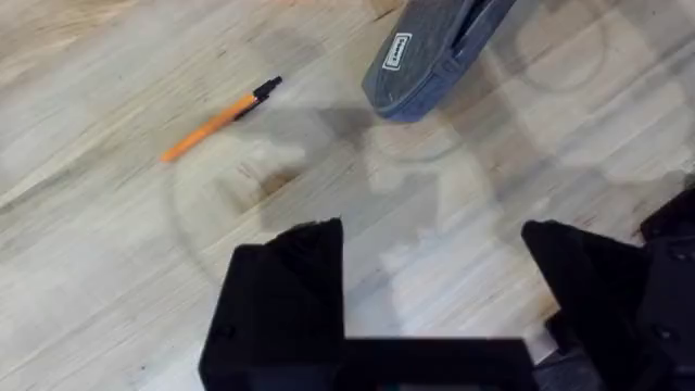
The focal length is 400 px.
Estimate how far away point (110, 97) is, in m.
0.392
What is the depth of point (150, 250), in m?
0.411
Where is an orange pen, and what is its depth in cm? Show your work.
Pixel: (235, 112)
Edge pixels: (162, 160), (281, 80)
Apparent size = √((281 - 162)² + (160 - 80)²) = 143 px
Physical size ≈ 14.7 cm
Depth = focal length · physical size / apparent size = 400 · 14.7 / 143 = 41.1 cm
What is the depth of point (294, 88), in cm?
41.8
